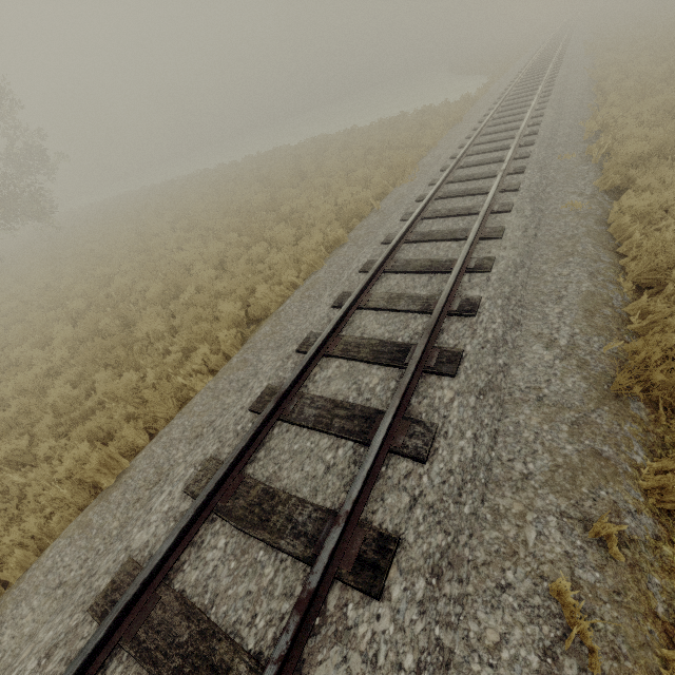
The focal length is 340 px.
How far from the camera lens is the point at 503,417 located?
3742 mm

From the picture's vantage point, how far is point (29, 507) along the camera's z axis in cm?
489

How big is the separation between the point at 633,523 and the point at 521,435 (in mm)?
1044

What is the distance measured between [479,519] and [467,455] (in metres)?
0.59

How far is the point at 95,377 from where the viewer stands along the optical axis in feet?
23.8

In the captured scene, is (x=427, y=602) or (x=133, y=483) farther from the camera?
(x=133, y=483)

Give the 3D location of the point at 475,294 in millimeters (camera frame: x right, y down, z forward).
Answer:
(2173, -674, 5328)

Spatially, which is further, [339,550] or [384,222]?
[384,222]

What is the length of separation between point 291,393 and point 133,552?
2382 millimetres

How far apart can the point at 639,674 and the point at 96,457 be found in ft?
20.0

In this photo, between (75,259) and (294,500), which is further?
(75,259)

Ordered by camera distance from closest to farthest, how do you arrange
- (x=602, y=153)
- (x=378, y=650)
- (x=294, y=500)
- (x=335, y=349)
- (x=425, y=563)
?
(x=378, y=650) → (x=425, y=563) → (x=294, y=500) → (x=335, y=349) → (x=602, y=153)

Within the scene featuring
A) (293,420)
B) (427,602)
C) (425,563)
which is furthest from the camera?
(293,420)

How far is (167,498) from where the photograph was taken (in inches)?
157

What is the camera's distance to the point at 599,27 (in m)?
31.2

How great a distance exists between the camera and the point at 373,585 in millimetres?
2693

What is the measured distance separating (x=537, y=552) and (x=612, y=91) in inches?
692

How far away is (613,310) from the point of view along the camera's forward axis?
468 cm

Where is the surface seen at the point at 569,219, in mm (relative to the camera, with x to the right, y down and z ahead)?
(4528, -2300, 6602)
